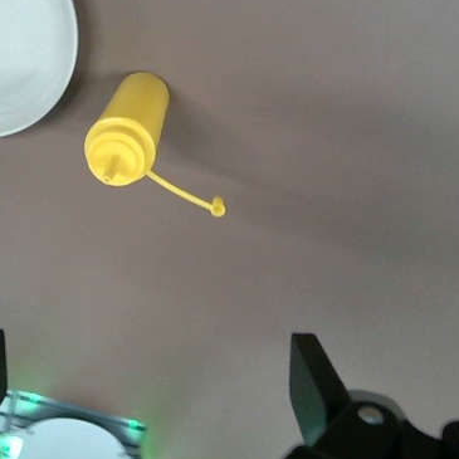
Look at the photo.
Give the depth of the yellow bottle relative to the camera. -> 30.9 centimetres
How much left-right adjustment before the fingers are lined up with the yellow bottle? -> 2.8 centimetres to the left
